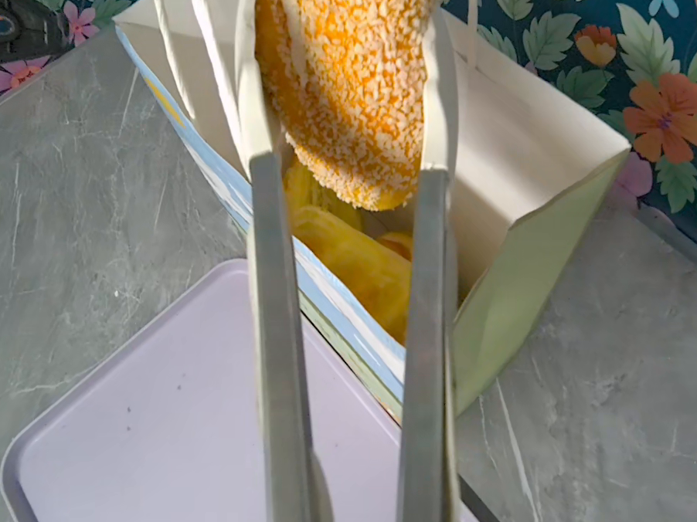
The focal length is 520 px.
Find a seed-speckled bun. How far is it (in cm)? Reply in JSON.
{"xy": [344, 5], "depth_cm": 13.4}
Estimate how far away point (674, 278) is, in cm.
44.6
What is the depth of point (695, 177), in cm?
43.7
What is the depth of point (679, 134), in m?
0.426
